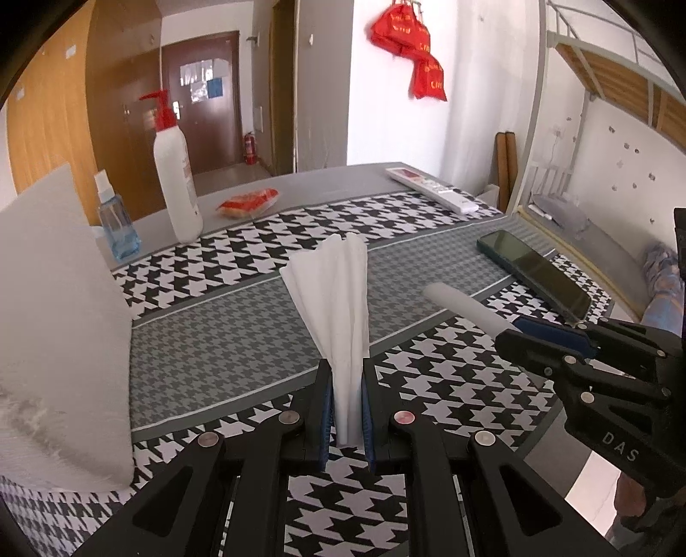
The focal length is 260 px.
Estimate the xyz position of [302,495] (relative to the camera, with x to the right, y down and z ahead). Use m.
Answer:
(-0.023, 0.106, 0.111)

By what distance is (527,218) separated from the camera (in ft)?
3.555

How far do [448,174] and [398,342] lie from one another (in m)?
1.823

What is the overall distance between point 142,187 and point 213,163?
184.7 cm

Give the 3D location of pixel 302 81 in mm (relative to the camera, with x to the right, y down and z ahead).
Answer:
(-291, -1478, 1332)

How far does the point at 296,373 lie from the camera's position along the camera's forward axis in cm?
16.8

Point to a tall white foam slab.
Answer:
(52, 326)

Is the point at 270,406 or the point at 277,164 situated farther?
the point at 277,164

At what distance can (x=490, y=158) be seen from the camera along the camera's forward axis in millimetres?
1688

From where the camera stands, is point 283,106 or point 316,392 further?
point 283,106

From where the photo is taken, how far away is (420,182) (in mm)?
401

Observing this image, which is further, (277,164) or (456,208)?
(277,164)

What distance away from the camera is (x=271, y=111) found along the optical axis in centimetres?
203.6

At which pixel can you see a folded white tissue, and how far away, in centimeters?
[339, 291], 13.5 centimeters

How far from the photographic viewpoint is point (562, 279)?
236 mm

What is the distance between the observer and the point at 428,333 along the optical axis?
196mm

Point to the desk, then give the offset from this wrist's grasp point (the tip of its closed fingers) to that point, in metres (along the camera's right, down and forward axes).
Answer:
(215, 343), offset (-0.099, 0.000, 0.052)

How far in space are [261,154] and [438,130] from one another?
227.7 centimetres

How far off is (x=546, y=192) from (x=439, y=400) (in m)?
1.795

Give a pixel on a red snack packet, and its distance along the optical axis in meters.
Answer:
(249, 202), 0.314 meters

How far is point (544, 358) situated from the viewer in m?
0.102

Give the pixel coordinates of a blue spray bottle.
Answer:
(115, 223)

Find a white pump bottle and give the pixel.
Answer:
(176,184)
